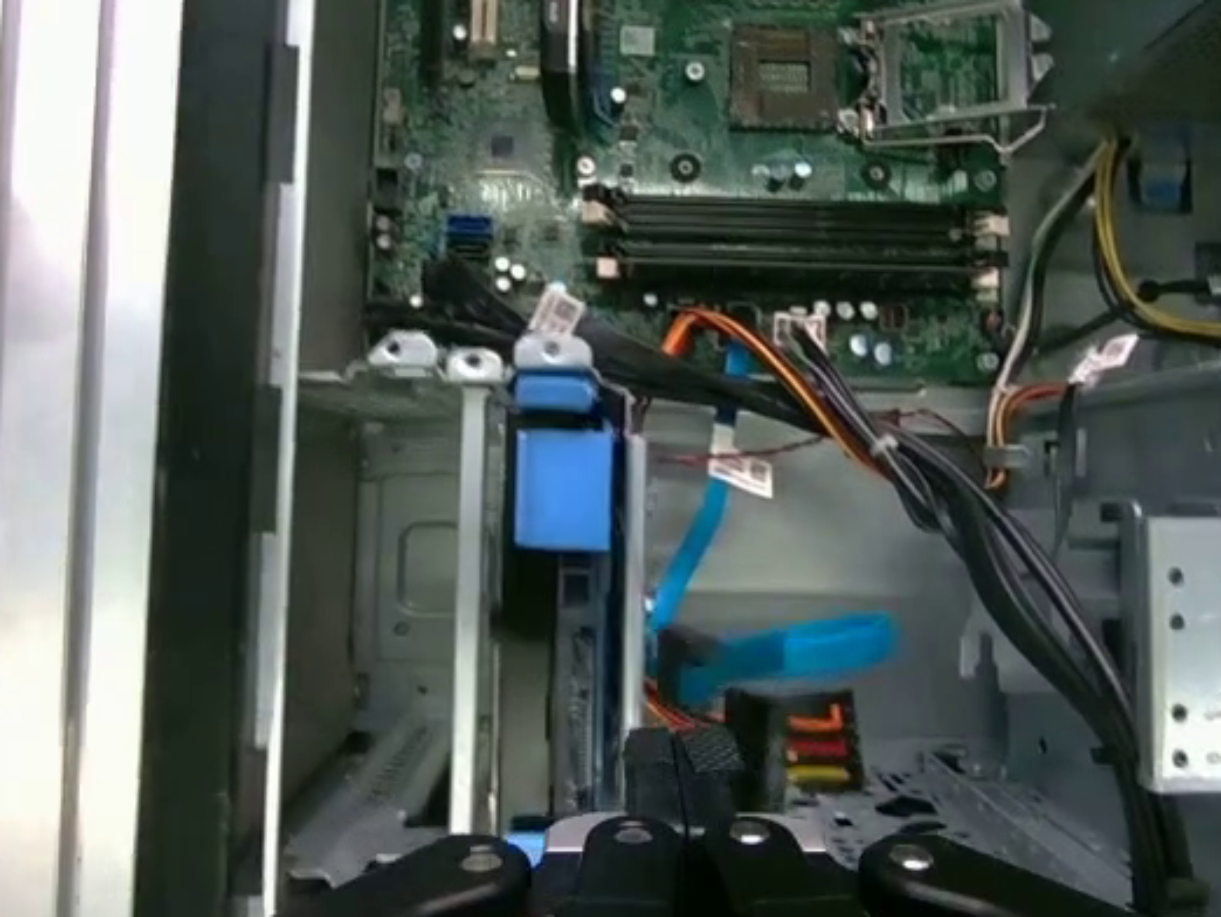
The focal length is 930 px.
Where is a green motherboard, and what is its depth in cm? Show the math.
Pixel: (684, 71)
Endpoints: (382, 94), (997, 114)
Span in pixels = √((997 - 382)² + (114 - 94)²) = 615 px
Actual span ≈ 23.2 cm
Depth = focal length · actual span / span in pixels = 930 · 23.2 / 615 = 35.1 cm
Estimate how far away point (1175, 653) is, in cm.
20.6
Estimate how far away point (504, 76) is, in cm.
36.1
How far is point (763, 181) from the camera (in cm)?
36.1
